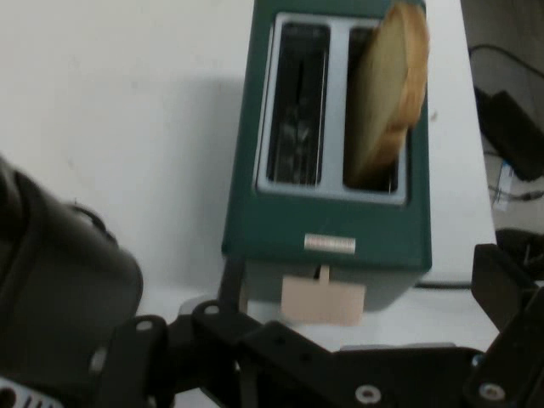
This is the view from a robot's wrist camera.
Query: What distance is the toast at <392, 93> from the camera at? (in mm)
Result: 318
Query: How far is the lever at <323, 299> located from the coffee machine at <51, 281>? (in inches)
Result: 6.4
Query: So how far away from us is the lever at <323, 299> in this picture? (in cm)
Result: 32.3
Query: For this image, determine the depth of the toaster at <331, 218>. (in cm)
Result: 31.7
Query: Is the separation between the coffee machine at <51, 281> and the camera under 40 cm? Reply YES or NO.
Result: YES
